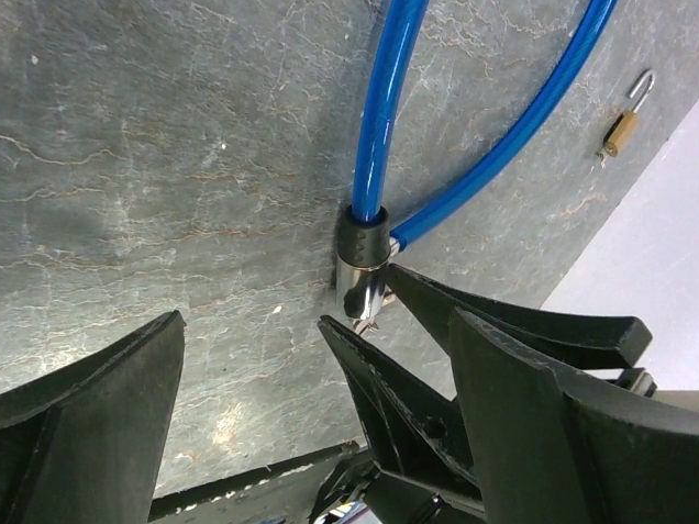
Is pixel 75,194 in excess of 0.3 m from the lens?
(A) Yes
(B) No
B
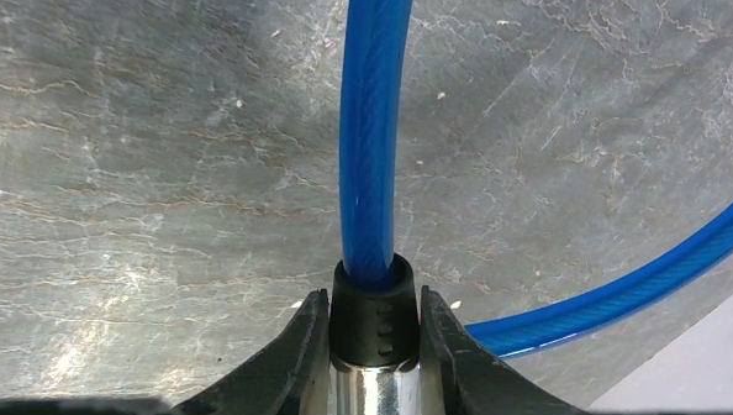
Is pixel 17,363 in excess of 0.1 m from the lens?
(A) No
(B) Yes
B
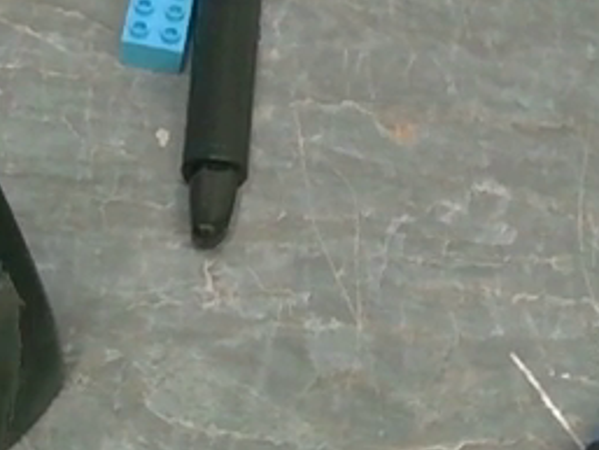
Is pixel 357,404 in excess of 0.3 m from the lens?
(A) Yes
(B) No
A
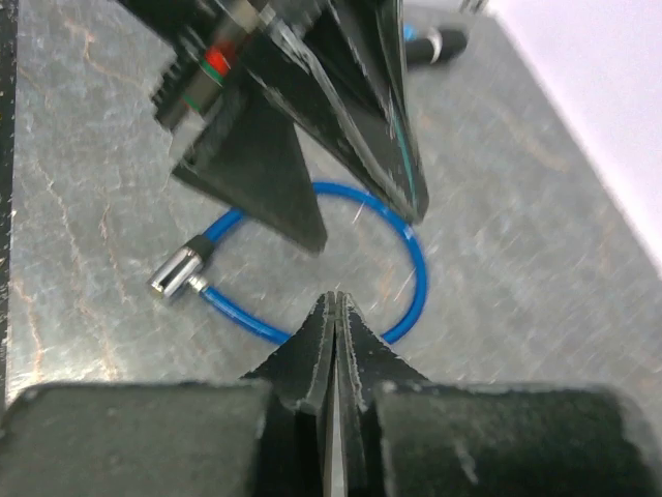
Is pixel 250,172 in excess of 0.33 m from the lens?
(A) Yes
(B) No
B
